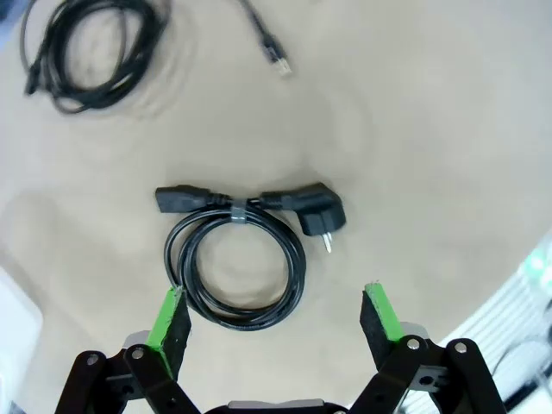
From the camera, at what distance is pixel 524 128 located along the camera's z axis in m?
0.237

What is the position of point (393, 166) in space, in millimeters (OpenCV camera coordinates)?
(103, -40, 254)

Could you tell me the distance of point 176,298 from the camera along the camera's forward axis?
0.129 m

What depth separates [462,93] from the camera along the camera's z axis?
233 millimetres

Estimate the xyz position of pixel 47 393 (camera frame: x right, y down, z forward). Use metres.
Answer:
(-0.390, 0.310, 0.367)

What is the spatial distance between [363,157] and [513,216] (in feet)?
0.614

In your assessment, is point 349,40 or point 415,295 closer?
point 349,40

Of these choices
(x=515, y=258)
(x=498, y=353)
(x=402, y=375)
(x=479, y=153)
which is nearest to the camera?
(x=402, y=375)

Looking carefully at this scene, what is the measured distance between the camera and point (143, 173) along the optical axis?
0.851ft

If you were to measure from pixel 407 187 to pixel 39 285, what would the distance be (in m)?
0.422

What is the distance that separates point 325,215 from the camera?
0.233 meters

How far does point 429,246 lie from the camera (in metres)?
0.274

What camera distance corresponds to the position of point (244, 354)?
31.3 cm

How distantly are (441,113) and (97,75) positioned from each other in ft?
1.019

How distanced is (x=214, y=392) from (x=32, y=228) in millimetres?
289

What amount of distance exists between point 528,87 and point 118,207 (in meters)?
0.428

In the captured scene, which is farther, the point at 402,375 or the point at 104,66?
the point at 104,66

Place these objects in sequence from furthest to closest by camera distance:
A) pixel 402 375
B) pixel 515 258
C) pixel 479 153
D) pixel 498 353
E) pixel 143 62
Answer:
pixel 498 353 > pixel 515 258 > pixel 479 153 > pixel 143 62 > pixel 402 375

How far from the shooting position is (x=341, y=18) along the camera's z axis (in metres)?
0.219

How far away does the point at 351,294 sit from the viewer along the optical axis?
0.289 m

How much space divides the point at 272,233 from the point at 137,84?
173mm

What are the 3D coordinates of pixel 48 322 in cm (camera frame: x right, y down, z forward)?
(-29.4, 14.2, 31.5)
